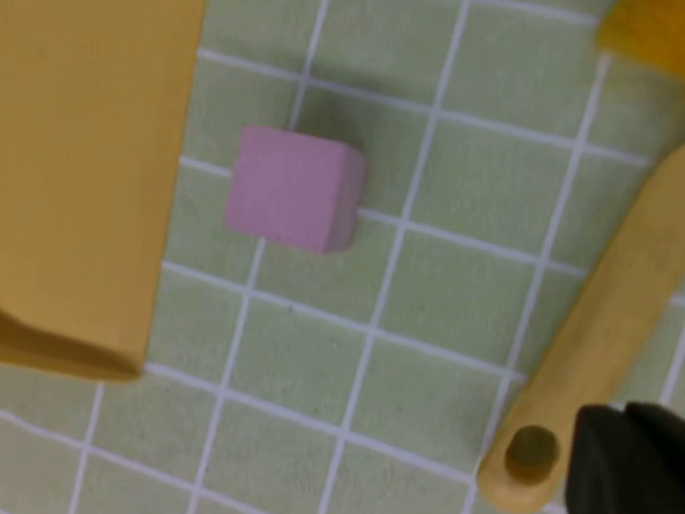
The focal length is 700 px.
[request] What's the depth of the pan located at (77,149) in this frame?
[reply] 0.263 m.
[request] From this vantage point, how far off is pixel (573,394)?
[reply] 0.218 m.
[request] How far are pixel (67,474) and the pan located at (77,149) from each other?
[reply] 0.125 m.
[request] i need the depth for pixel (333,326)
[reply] 0.248 m.
